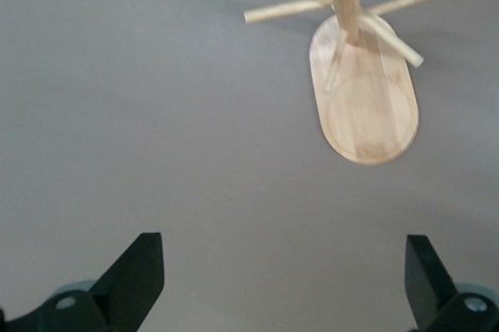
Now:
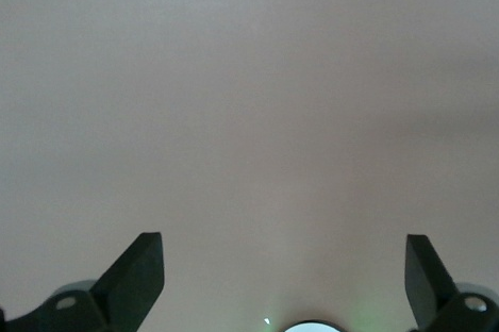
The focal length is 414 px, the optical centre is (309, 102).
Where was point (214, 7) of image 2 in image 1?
[227, 122]
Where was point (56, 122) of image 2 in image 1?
[33, 162]
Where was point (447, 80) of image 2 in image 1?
hidden
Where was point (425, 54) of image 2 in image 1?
hidden
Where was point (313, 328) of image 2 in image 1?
out of view
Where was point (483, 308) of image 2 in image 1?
on the gripper
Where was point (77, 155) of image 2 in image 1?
[36, 201]
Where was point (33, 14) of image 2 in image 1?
[62, 57]
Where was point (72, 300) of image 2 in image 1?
on the gripper
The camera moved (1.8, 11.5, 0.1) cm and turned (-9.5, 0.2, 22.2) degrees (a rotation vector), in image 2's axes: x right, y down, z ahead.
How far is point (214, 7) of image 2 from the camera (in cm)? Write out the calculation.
Same point in image 1: (227, 122)
Lens distortion: small
Without the rotation = (227, 122) rotated by (9.5, -0.2, -22.2) degrees = (226, 85)
Parallax in y = 85 - 7 = 78 px
Pixels from centre = 85 - 102 = -17 px
Depth = (focal length × move down - pixels from centre × move ahead) / parallax = (414 × 11.5 - (-17) × 0.1) / 78 = (4761 - (-1.7)) / 78 = 4762.7 / 78 = 61.1 cm
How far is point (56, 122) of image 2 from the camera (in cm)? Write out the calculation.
Same point in image 1: (33, 162)
Lens distortion: small
Without the rotation = (33, 162) rotated by (9.5, -0.2, -22.2) degrees = (68, 192)
Parallax in y = 192 - 122 = 70 px
Pixels from centre = 192 - 102 = 90 px
Depth = (focal length × move down - pixels from centre × move ahead) / parallax = (414 × 11.5 - 90 × 0.1) / 70 = (4761 - 9) / 70 = 4752 / 70 = 67.9 cm
